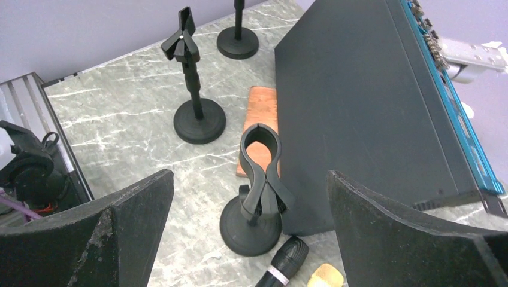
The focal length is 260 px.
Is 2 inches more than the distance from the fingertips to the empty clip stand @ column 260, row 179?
No
